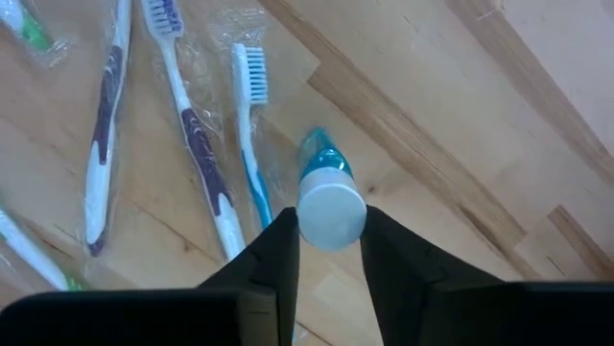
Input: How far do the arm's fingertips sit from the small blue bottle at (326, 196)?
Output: 0.7 inches
